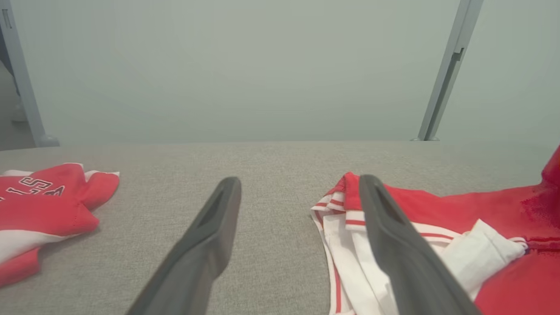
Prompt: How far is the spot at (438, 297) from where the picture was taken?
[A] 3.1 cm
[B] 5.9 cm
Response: B

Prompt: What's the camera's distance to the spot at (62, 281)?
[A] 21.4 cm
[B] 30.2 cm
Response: A

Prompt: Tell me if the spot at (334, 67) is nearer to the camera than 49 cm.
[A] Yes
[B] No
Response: B

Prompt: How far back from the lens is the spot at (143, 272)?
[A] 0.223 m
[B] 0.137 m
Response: A

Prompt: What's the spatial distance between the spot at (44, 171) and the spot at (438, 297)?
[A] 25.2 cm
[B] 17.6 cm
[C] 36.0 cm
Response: C

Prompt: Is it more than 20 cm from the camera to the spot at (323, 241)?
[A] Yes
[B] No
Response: A

